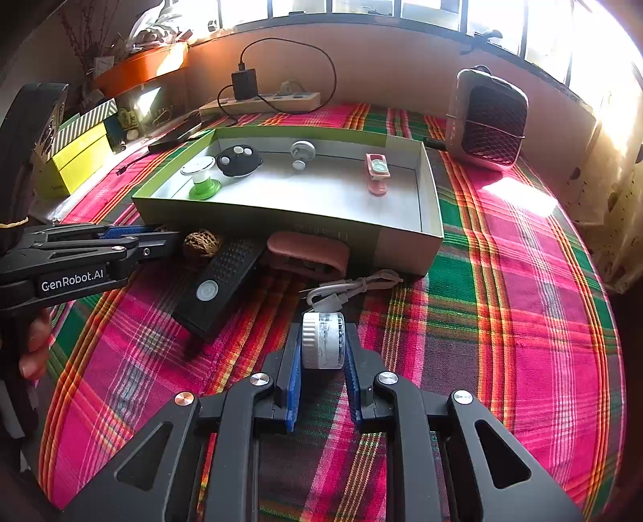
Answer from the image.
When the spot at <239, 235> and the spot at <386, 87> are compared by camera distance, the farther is the spot at <386, 87>.
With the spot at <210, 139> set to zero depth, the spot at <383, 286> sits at -0.106 m.
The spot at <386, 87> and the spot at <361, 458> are 0.582 m apart.
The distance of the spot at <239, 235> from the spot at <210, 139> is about 0.184 m.
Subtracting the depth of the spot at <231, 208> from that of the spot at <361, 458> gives -0.057 m.
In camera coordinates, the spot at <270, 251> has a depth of 0.140 m.
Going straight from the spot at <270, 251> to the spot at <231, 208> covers 0.040 m.
